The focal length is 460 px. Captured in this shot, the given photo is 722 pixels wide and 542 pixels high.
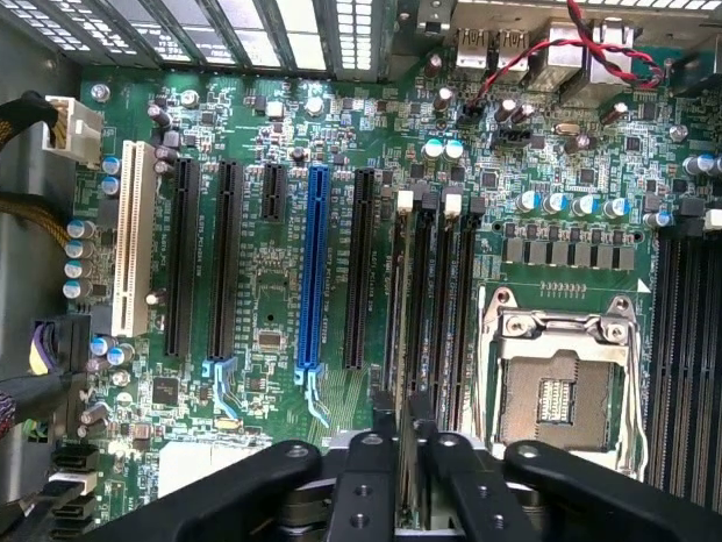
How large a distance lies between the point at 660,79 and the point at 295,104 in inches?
6.68

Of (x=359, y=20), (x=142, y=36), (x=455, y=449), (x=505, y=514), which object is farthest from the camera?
(x=142, y=36)

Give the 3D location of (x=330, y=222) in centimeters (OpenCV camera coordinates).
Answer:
(-1.4, -2.2, 21.2)

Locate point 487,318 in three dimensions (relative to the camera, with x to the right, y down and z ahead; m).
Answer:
(0.058, 0.022, 0.210)

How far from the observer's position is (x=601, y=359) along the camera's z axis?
0.20m

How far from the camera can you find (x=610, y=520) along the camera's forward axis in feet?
0.27

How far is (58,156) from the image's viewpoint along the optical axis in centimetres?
20.6

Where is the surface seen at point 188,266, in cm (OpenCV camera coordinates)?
(-7.9, -0.2, 20.9)

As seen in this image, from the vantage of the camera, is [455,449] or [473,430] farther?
[473,430]

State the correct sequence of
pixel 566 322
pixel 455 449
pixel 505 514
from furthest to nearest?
pixel 566 322 → pixel 455 449 → pixel 505 514

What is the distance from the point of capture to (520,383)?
209 millimetres

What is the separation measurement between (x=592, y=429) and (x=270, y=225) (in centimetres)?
17.7

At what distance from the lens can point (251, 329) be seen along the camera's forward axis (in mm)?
213

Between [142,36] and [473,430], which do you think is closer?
[142,36]

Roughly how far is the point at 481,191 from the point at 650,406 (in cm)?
12.8

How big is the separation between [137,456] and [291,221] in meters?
0.13

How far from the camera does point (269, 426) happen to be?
213mm

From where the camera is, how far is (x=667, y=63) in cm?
20.6

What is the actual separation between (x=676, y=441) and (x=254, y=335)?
203mm

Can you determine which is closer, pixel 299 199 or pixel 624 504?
pixel 624 504

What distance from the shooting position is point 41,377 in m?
0.16

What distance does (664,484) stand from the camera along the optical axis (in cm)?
20.9

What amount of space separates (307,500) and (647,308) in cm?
18.8
